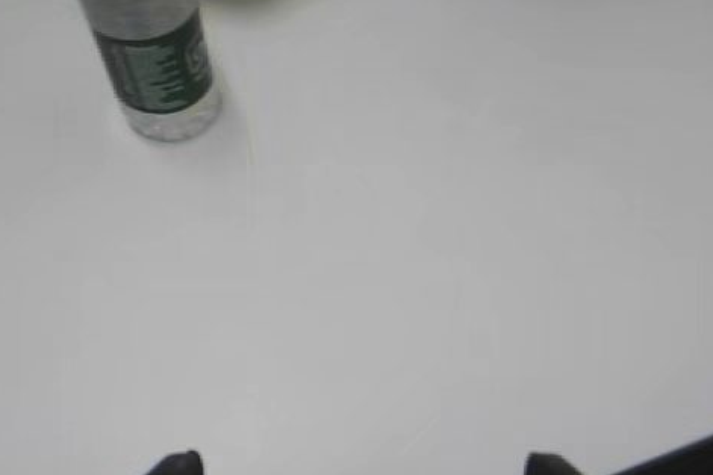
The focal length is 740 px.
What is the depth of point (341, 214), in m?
0.417
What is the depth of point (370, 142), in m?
0.445
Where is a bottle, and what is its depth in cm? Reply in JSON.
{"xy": [143, 12], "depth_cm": 36.7}
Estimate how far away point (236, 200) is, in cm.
42.2
